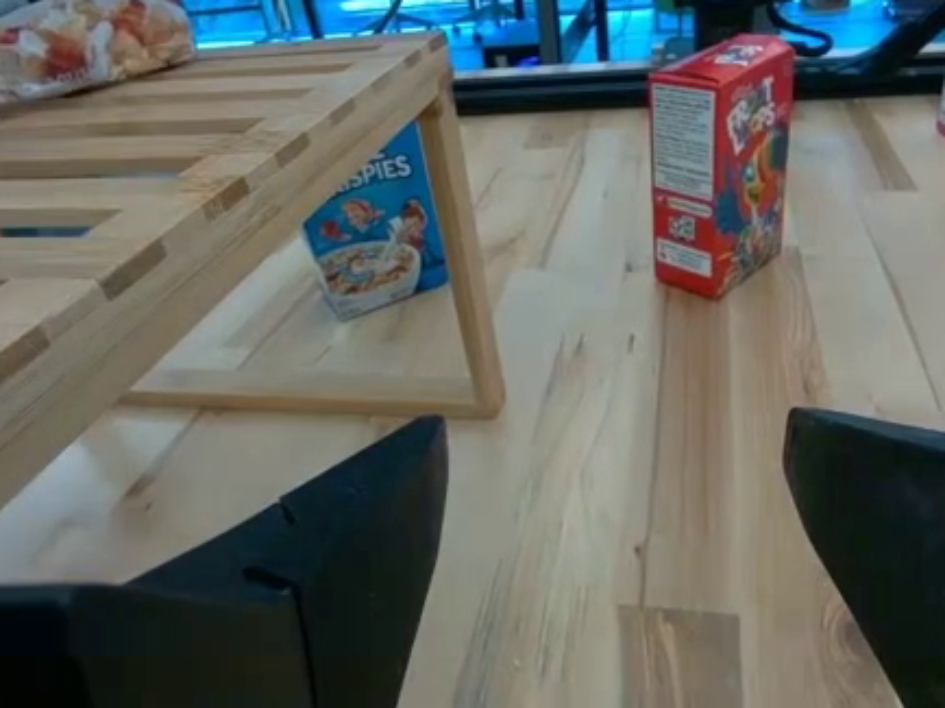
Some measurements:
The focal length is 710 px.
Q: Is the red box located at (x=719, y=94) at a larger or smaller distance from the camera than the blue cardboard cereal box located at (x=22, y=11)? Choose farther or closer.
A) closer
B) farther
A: B
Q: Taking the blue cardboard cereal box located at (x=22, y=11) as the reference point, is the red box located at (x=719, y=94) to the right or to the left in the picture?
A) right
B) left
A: A
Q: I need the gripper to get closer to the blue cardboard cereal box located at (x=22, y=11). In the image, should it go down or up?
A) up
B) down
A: A
